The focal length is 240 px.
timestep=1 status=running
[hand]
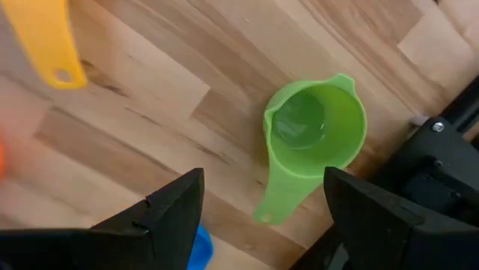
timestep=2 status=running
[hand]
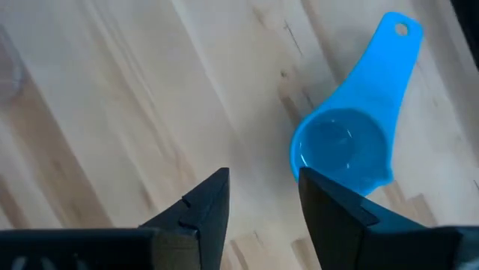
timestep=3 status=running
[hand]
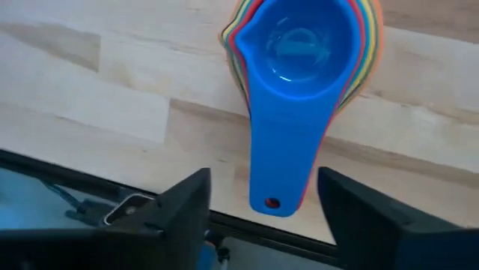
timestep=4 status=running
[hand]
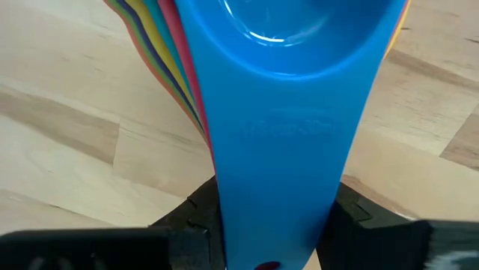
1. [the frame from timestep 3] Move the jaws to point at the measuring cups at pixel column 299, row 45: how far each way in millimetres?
Right by 19 mm / up by 55 mm
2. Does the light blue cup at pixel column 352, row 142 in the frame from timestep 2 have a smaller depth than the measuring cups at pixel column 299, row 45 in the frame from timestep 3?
No
